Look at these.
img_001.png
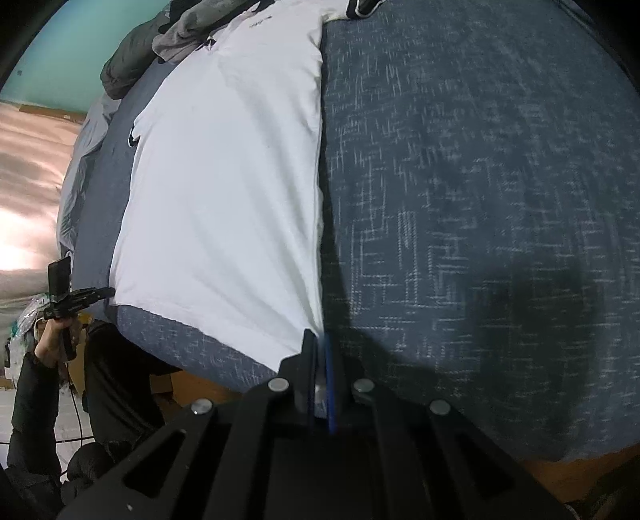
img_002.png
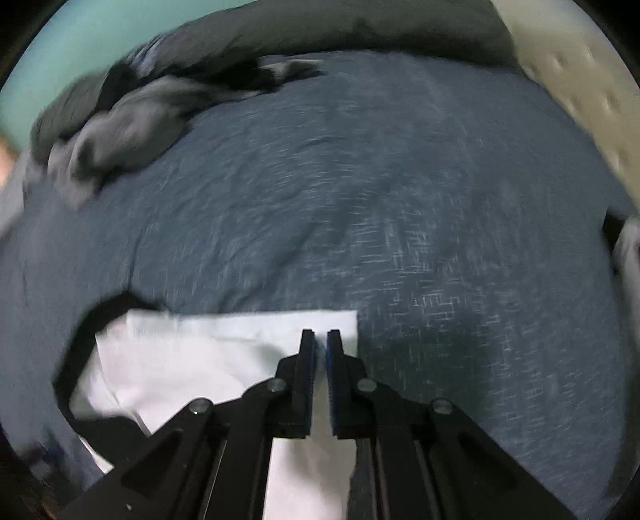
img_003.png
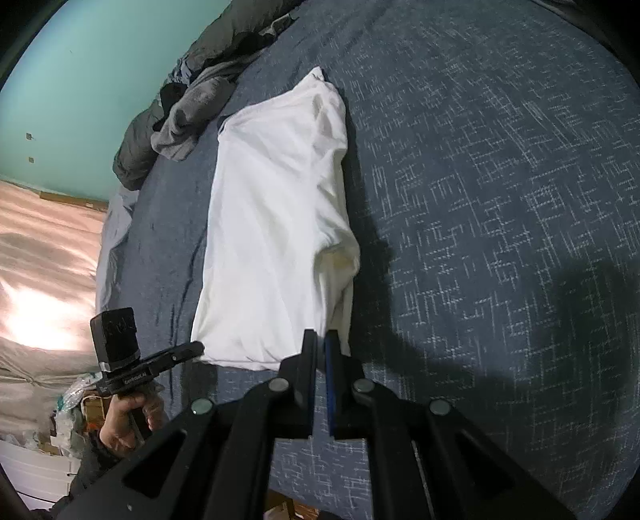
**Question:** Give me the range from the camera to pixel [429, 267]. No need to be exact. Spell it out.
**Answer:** fifteen centimetres

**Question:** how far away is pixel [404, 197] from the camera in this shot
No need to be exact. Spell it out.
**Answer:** seventeen centimetres

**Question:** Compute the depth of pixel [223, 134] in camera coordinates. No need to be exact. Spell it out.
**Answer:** thirty-six centimetres

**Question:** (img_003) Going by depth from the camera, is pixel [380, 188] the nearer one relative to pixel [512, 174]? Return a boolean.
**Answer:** false

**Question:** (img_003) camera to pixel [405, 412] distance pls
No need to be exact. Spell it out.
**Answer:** seven centimetres

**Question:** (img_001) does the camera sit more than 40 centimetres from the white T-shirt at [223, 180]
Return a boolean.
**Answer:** false

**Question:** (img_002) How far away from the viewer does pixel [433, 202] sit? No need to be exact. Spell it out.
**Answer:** twenty-three centimetres

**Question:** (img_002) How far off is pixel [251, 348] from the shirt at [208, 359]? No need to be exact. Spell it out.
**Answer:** three centimetres

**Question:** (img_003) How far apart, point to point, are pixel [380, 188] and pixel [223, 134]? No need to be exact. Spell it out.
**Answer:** thirty-three centimetres

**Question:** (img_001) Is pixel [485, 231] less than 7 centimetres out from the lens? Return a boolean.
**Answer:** false

